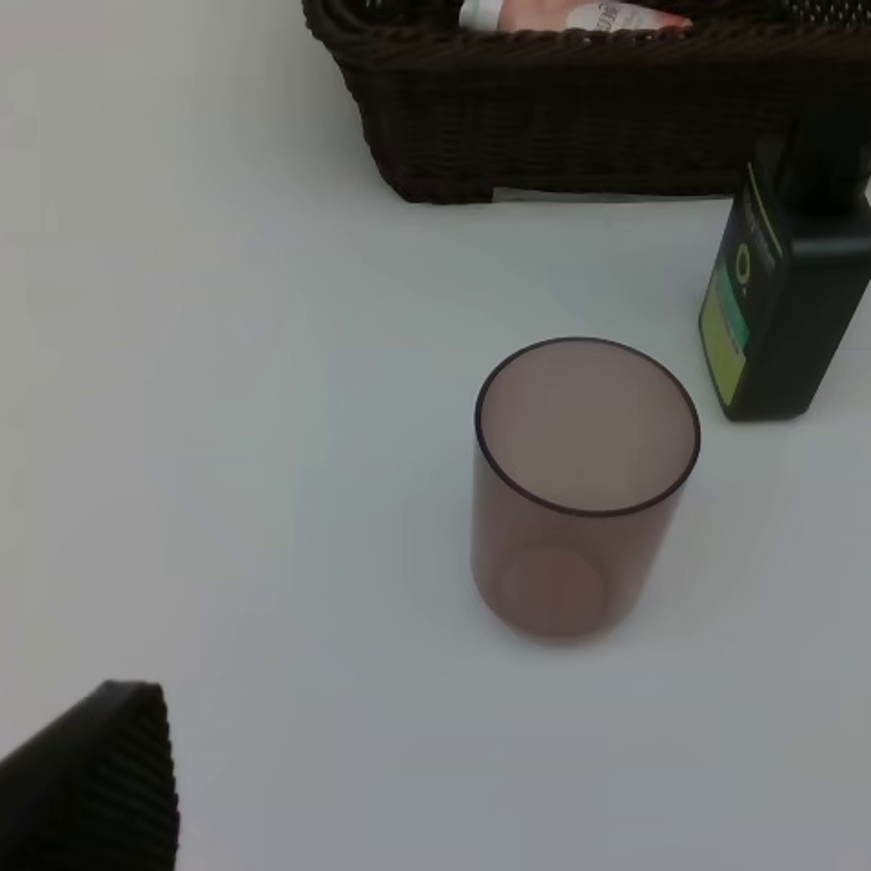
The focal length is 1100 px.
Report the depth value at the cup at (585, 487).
40.2cm
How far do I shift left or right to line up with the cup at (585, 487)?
3.0cm to the right
